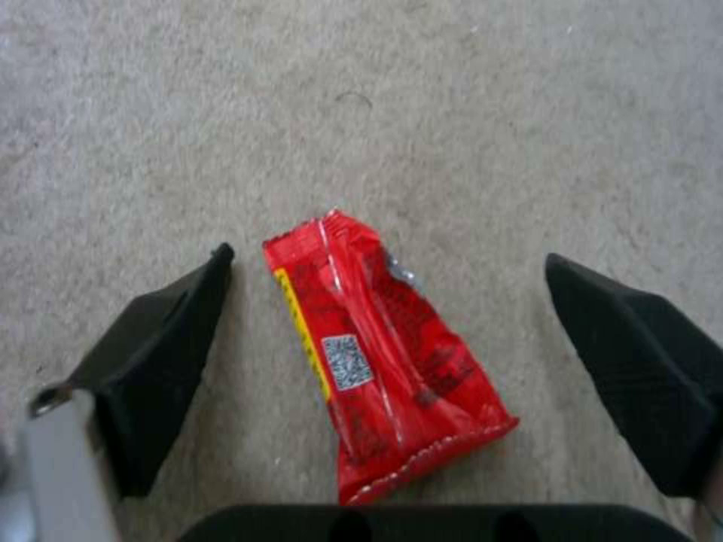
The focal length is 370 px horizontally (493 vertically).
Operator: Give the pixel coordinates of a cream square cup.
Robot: not in this picture
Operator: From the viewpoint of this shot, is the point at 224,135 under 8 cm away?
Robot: no
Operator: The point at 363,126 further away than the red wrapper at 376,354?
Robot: yes
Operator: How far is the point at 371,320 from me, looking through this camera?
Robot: 11.1 cm
